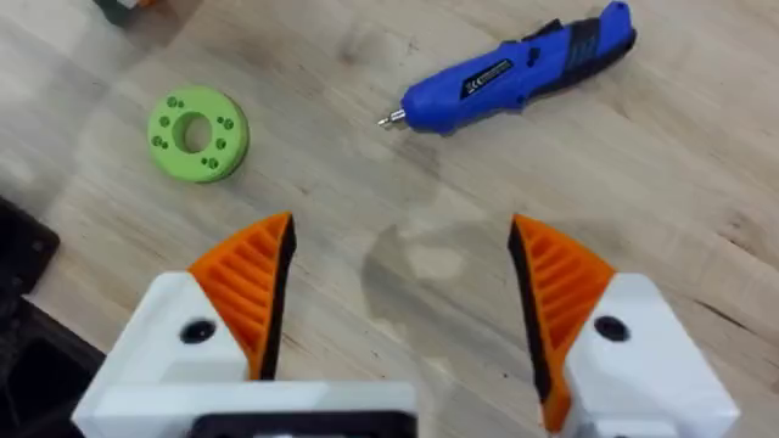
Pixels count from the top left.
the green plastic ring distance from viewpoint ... 41.2 cm
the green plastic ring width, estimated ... 9.3 cm
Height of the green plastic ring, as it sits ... 2.0 cm
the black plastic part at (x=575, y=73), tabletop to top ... 3.5 cm
